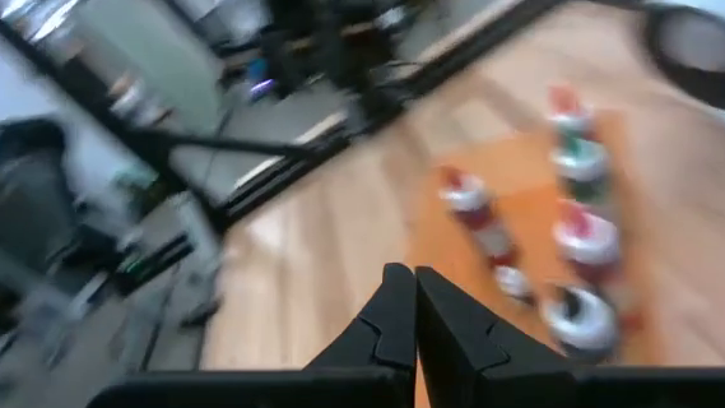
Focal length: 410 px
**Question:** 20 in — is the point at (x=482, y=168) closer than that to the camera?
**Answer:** yep

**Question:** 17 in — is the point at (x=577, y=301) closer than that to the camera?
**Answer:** yep

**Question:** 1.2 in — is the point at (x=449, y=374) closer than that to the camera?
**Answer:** nope

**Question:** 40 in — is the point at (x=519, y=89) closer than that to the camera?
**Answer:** yep

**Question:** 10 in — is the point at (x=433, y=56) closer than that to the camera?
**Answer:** nope

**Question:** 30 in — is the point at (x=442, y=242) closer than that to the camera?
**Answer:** yep

